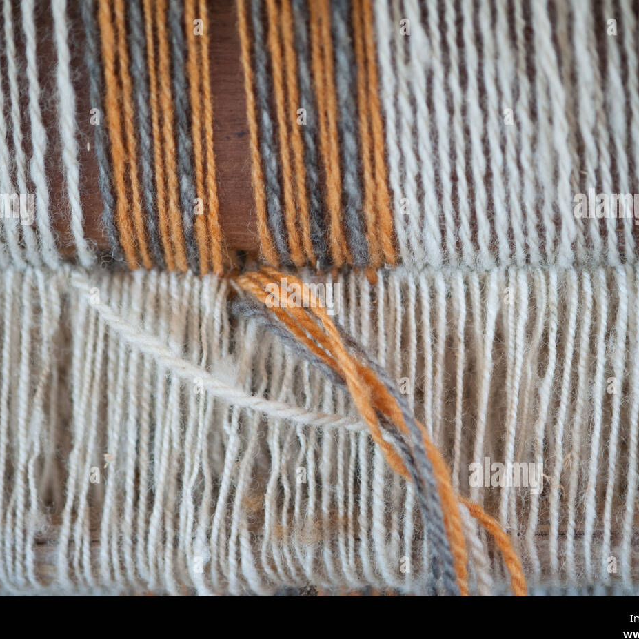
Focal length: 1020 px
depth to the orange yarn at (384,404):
18.3 centimeters
